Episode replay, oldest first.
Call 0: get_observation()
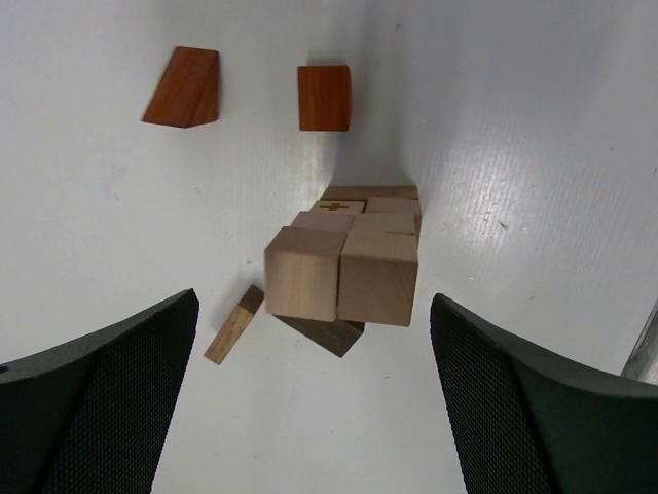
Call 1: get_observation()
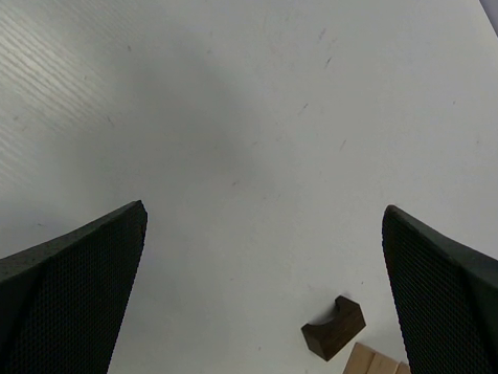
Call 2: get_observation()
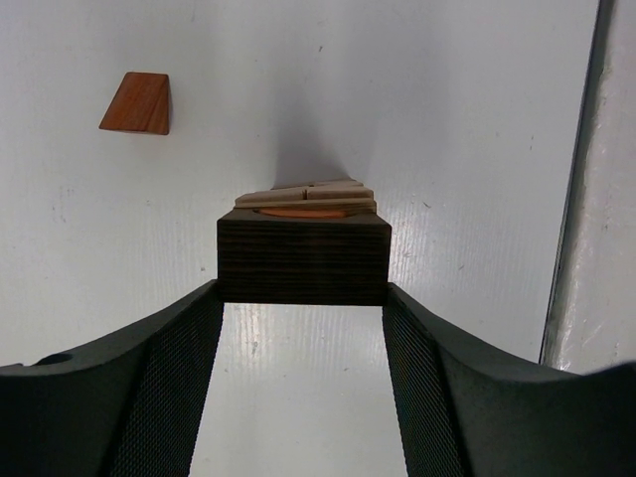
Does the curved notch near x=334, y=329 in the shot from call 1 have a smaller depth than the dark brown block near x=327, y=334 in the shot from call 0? No.
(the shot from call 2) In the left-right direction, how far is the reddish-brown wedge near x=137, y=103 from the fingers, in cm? Left: 11.4 cm.
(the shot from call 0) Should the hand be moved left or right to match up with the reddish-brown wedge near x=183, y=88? Left.
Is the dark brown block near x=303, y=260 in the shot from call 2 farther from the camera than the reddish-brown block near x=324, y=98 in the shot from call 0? No.
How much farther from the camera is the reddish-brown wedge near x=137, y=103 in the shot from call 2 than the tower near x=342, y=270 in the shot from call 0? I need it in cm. 9.4 cm.
